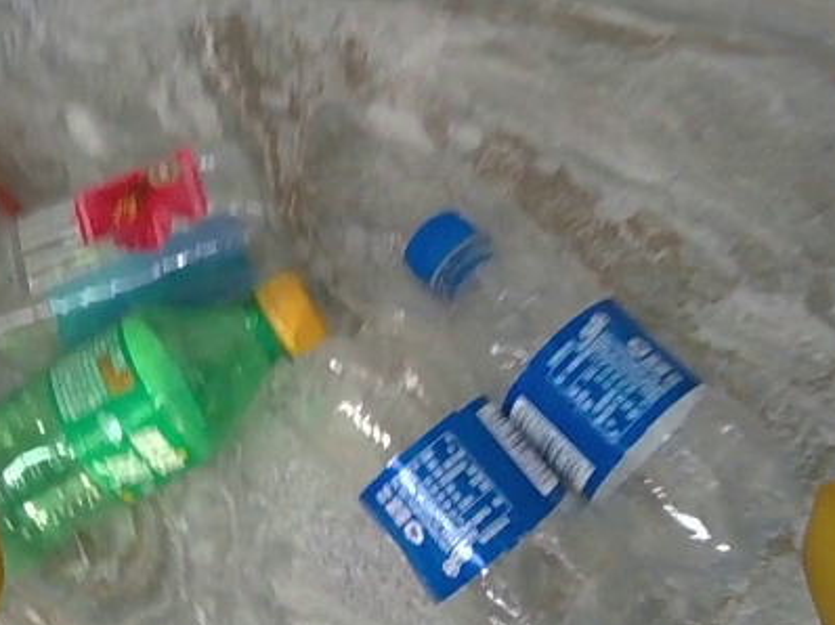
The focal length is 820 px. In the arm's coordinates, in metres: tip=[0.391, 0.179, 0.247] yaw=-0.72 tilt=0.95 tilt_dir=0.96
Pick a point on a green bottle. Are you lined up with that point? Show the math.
Green bottle: at (137, 403)
Where the gripper would land, going straight down: (496, 617)
Error right in the image: about -0.113 m
Error up in the image: about 0.064 m
Image right, in the arm's axes = (cos(yaw), sin(yaw)) = (cos(-0.72), sin(-0.72)) = (0.752, -0.659)
Image up, in the arm's axes = (-sin(yaw), cos(yaw)) = (0.659, 0.752)
Move = error right * image right + error up * image up = -0.113 * (0.752, -0.659) + 0.064 * (0.659, 0.752) = (-0.043, 0.123) m
New position = tip + move = (0.391, 0.179) + (-0.043, 0.123) = (0.348, 0.302) m
Distance to move = sqrt((-0.043)^2 + 0.123^2) = 0.130 m
Lined up (within 0.02 m)? 0.130 >= 0.02, so no
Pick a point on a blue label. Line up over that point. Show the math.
Blue label: at (468, 487)
Where the gripper would land, going straight down: (496, 617)
Error right in the image: about -0.004 m
Error up in the image: about 0.033 m
Image right, in the arm's axes = (cos(yaw), sin(yaw)) = (cos(-0.72), sin(-0.72)) = (0.752, -0.659)
Image up, in the arm's axes = (-sin(yaw), cos(yaw)) = (0.659, 0.752)
Move = error right * image right + error up * image up = -0.004 * (0.752, -0.659) + 0.033 * (0.659, 0.752) = (0.019, 0.027) m
New position = tip + move = (0.391, 0.179) + (0.019, 0.027) = (0.410, 0.206) m
Distance to move = sqrt(0.019^2 + 0.027^2) = 0.033 m
Lined up before the move (within 0.02 m)? 0.033 >= 0.02, so no
